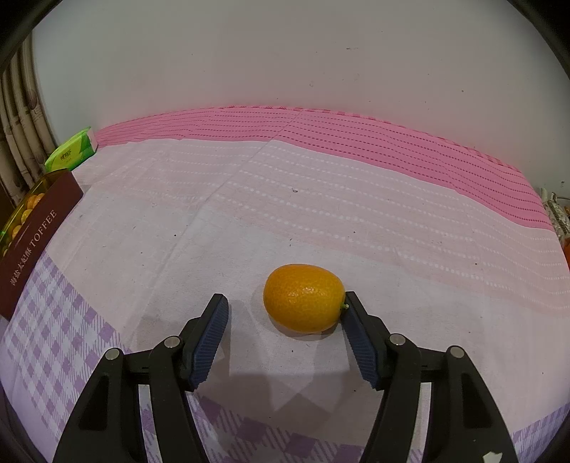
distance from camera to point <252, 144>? 9.7 inches
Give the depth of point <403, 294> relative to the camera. 4.7 inches
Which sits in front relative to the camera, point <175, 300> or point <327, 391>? point <327, 391>
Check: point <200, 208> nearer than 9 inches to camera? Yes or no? yes
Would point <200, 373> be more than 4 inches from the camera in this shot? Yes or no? no
